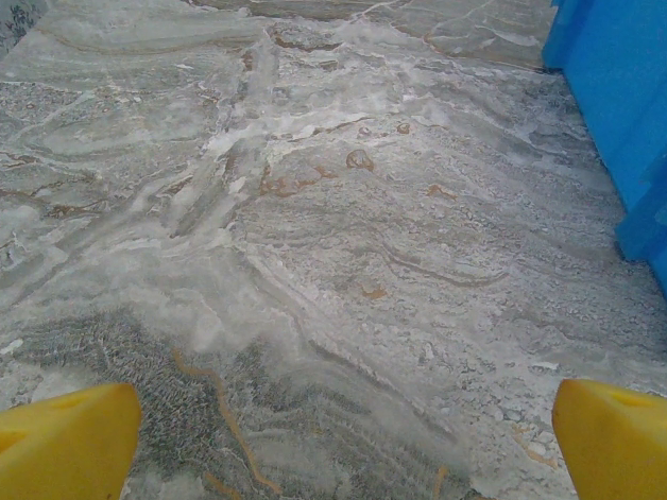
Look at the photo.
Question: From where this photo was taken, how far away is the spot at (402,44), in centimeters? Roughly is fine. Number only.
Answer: 27

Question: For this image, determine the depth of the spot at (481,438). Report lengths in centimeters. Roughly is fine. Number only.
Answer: 13

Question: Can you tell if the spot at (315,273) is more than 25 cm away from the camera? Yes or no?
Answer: no

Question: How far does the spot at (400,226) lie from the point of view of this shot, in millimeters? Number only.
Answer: 184

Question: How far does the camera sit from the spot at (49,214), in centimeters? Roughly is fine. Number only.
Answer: 19

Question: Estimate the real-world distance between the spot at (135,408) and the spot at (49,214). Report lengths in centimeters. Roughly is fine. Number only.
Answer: 14

